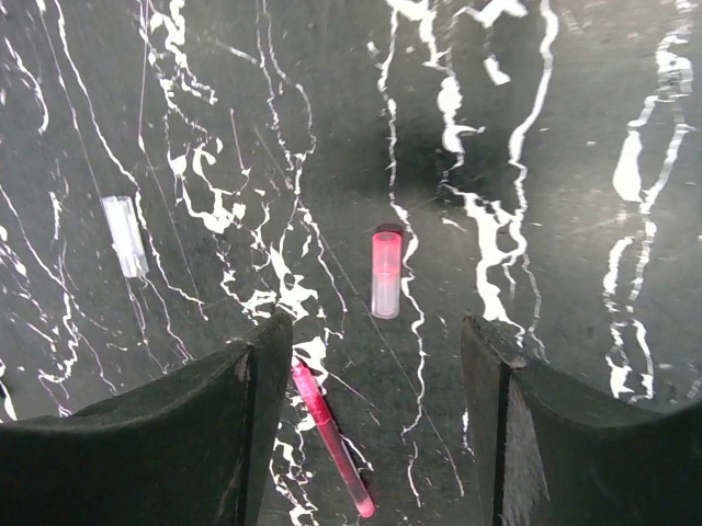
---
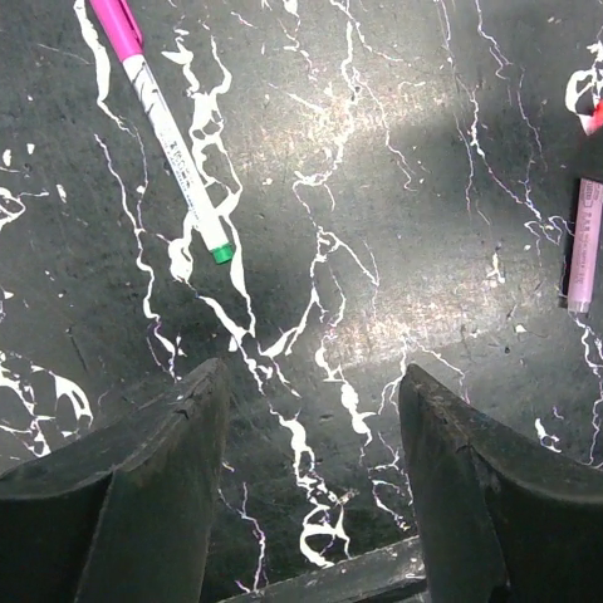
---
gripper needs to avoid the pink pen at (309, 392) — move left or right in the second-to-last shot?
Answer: Right
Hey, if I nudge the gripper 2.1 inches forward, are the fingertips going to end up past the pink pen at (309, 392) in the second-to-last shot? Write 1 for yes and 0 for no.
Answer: 1
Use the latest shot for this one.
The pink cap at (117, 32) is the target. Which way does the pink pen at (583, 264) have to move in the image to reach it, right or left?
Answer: Left
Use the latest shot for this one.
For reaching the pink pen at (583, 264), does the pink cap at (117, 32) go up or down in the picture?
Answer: Down
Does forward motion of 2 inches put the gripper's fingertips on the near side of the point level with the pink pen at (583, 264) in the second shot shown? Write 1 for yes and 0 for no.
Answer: 1
